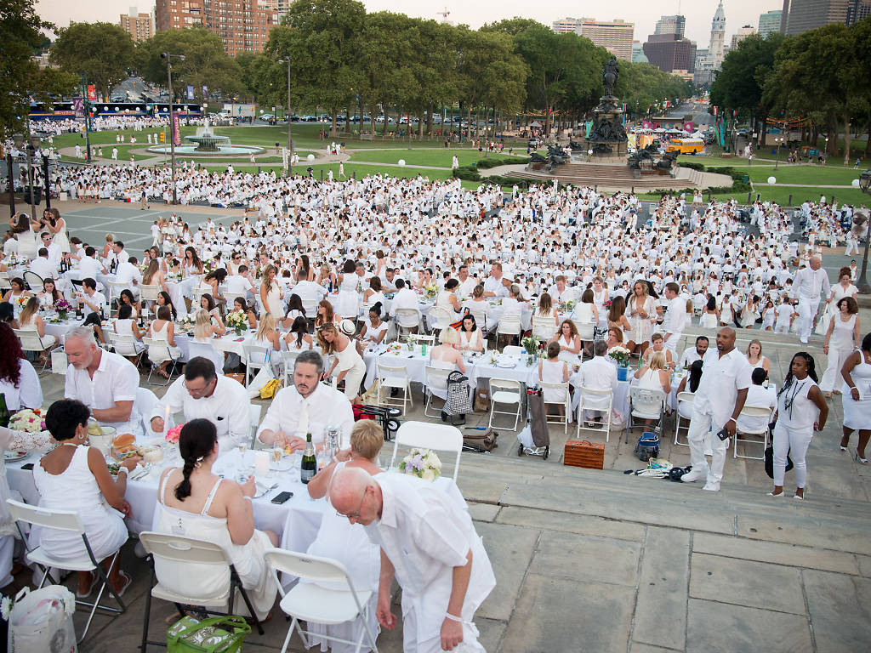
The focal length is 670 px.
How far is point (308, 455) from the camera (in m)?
5.293
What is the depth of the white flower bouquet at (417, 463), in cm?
471.1
